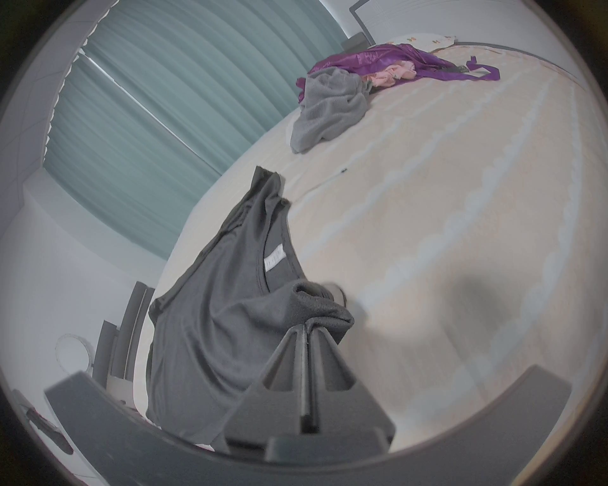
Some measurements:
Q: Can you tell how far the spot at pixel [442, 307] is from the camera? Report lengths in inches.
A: 3.0in
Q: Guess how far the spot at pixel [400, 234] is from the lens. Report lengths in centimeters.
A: 11.7cm
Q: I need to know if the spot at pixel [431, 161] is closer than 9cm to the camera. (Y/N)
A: N
